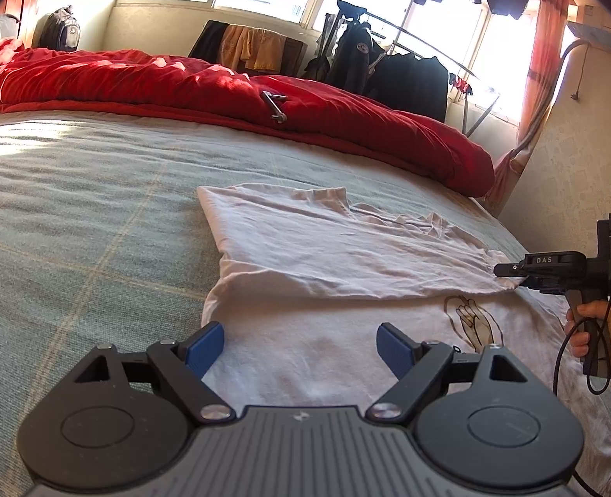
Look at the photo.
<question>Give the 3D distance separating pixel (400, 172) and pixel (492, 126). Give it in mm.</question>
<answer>approximately 1909 mm</answer>
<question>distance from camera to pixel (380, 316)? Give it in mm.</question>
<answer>approximately 207 mm</answer>
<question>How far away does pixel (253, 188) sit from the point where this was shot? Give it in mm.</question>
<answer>approximately 324 mm</answer>
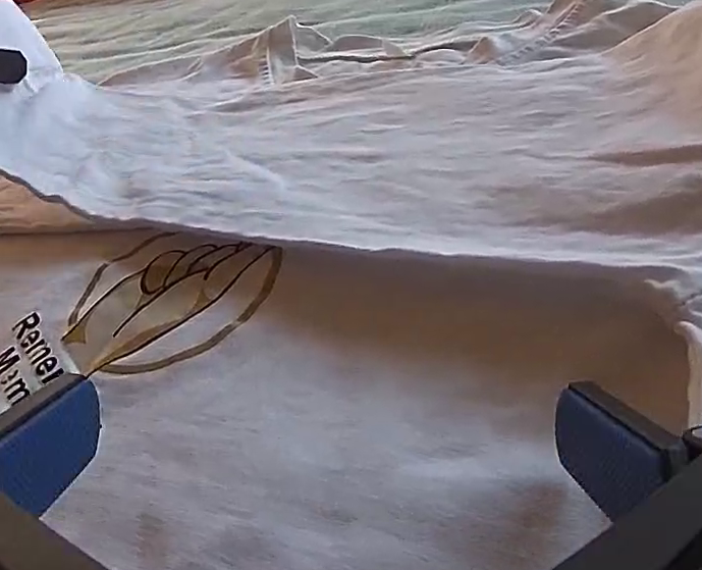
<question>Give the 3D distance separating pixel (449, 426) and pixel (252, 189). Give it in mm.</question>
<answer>approximately 139 mm</answer>
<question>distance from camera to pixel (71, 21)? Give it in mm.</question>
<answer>approximately 732 mm</answer>
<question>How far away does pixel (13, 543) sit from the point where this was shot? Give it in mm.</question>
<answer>approximately 65 mm</answer>
